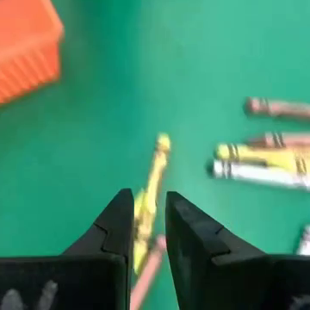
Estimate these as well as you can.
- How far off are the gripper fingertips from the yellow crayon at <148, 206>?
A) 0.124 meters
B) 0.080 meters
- B
